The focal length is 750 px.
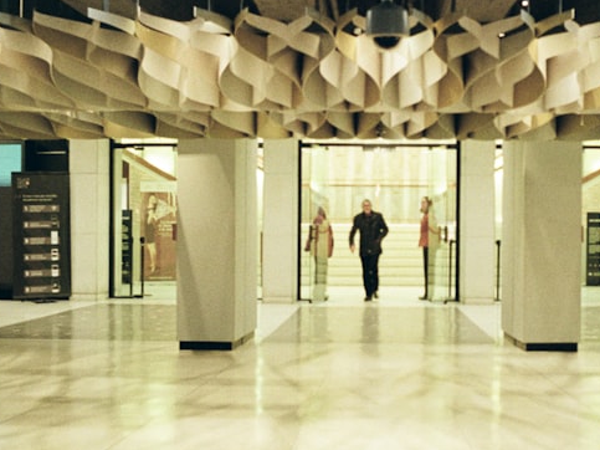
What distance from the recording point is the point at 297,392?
6233mm

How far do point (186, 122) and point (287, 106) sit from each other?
158cm

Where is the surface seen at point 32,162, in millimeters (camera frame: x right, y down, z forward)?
(-5172, -1219, 15209)

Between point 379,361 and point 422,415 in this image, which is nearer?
point 422,415

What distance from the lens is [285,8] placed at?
6404mm

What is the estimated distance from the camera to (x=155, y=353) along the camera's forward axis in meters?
8.26

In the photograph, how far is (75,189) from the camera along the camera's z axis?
14.7 metres

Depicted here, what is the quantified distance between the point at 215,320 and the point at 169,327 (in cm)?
215

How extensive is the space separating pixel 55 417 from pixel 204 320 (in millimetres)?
3066

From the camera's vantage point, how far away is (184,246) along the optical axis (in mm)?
8466

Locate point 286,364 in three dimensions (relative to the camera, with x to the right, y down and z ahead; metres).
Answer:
(-0.13, 1.39, 7.53)

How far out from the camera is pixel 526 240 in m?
8.24

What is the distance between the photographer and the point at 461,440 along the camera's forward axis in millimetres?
4697

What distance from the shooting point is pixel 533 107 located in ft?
18.7

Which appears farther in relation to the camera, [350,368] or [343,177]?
[343,177]

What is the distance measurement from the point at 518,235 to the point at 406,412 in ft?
12.1

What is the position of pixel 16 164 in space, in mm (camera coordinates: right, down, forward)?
(-5574, -1190, 15479)

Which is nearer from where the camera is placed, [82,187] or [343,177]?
[82,187]

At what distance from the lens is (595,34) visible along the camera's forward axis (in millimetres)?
4870

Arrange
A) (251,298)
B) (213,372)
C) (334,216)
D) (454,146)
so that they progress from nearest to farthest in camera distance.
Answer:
(213,372), (251,298), (454,146), (334,216)

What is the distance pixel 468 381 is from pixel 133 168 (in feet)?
36.6

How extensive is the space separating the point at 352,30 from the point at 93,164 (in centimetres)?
1015

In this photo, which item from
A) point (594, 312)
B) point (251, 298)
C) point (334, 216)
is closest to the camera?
point (251, 298)
